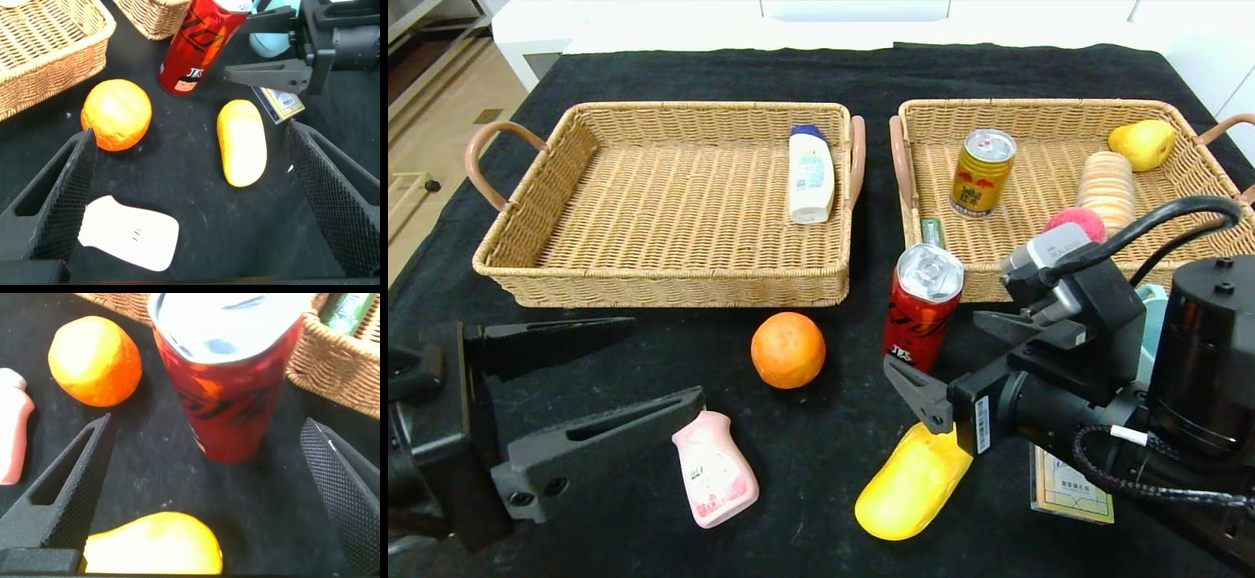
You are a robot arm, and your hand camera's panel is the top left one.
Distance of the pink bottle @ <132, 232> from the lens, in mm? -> 240
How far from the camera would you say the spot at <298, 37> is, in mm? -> 298
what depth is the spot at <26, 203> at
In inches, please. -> 3.0
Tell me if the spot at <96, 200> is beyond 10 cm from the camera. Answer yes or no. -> yes
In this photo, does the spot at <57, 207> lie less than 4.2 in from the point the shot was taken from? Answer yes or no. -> yes
